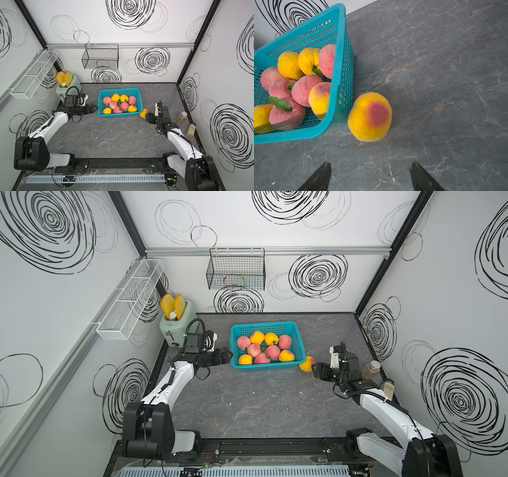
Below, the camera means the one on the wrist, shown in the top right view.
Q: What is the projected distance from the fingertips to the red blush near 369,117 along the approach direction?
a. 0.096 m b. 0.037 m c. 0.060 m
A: c
